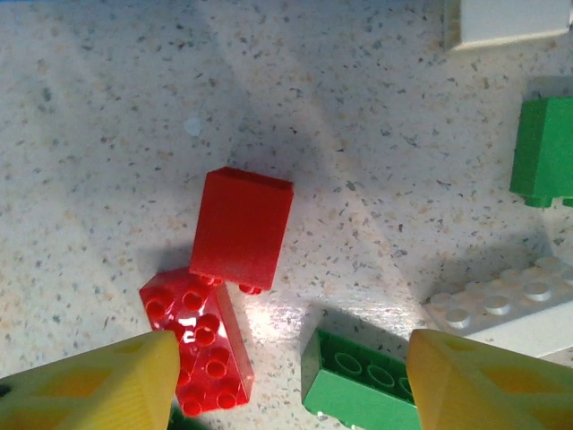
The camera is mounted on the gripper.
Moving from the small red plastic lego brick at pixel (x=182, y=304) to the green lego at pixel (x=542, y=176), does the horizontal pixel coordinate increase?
Yes.
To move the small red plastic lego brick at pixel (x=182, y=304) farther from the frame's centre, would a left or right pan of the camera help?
Right.
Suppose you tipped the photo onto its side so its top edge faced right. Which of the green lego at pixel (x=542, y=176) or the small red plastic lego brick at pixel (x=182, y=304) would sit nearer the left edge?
The small red plastic lego brick.
